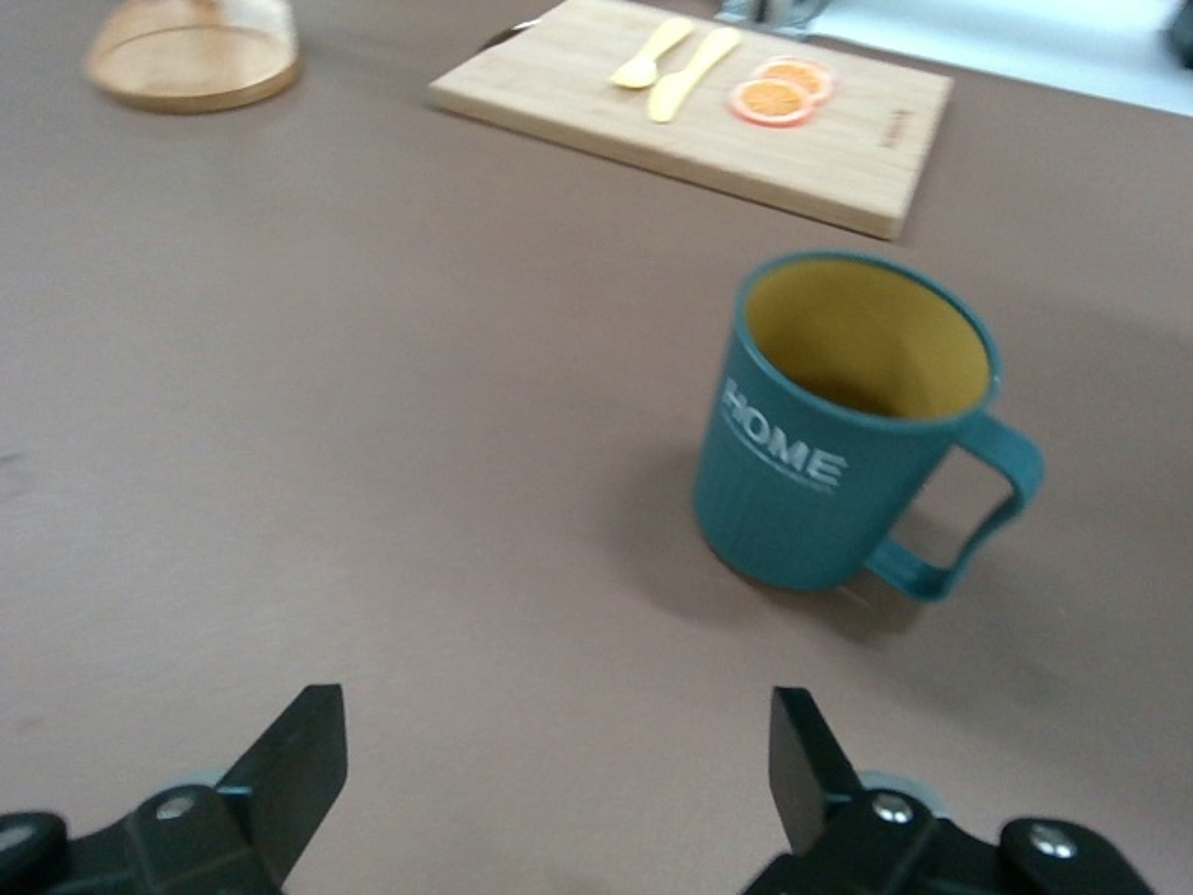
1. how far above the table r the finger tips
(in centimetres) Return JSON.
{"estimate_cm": 6.8}
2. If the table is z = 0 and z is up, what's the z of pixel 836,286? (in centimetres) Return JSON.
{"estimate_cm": 8.8}
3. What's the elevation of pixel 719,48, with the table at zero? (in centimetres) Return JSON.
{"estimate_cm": 2.2}
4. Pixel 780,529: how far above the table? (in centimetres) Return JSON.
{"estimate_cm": 3.7}
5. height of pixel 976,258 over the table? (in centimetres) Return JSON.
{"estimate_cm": 0.0}
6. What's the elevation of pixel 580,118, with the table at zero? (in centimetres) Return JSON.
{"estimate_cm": 1.6}
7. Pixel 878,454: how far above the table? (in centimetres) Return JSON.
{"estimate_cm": 8.3}
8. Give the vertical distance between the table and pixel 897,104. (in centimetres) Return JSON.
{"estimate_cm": 1.7}
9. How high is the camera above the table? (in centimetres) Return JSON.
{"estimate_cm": 23.4}
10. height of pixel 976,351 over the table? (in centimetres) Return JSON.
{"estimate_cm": 9.4}
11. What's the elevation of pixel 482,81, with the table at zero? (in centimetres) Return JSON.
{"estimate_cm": 1.6}
